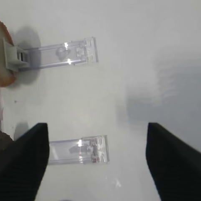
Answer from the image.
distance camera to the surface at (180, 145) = 9.2 centimeters
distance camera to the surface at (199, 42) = 28.2 centimeters
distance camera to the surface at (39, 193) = 32.1 centimeters
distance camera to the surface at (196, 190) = 6.7 centimeters
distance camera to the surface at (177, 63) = 28.7 centimeters
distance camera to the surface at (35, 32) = 31.8 centimeters
